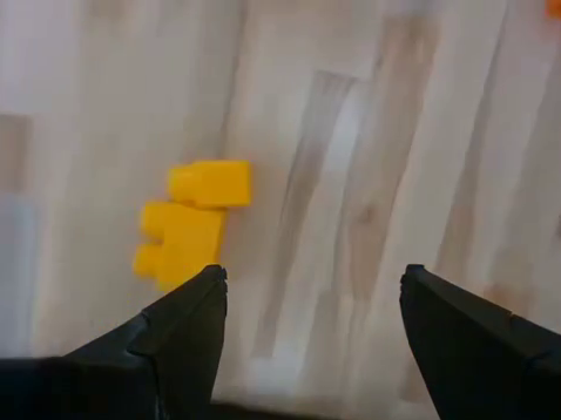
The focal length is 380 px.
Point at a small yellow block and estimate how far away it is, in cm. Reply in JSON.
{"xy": [208, 183], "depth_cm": 26.0}
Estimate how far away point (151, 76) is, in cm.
27.6
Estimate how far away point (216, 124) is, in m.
0.283
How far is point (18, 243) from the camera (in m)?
0.293
